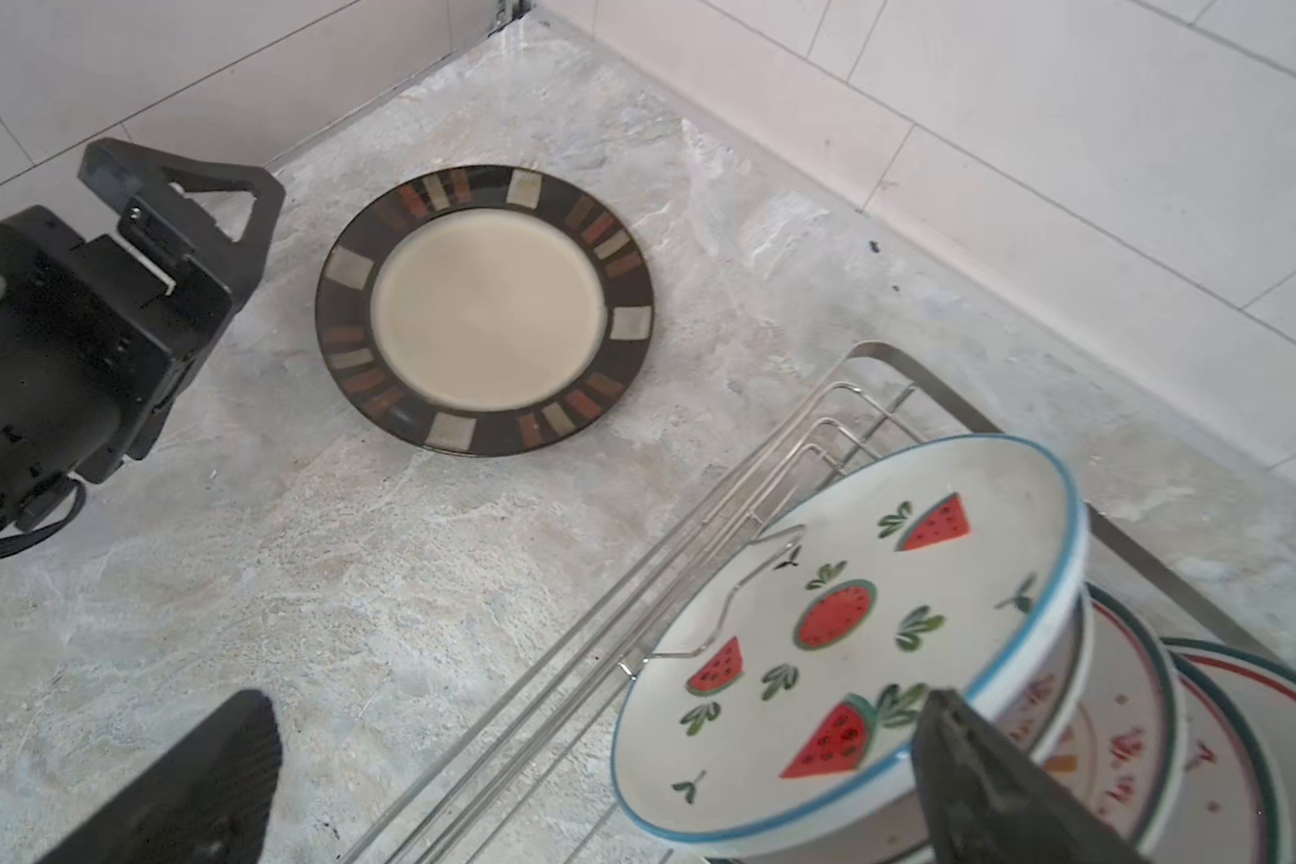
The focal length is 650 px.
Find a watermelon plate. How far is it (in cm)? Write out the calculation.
Pixel: (849, 627)
Opposite edges: (639, 826), (1063, 469)
Size in pixels = sqrt((1063 - 639)^2 + (826 - 469)^2) = 554 px
Real size: about 18.7 cm
Distance = focal length * real size / size in pixels = 650 * 18.7 / 554 = 21.9 cm
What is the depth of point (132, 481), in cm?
38.4
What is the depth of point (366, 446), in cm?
40.6
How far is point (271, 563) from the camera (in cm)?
36.8
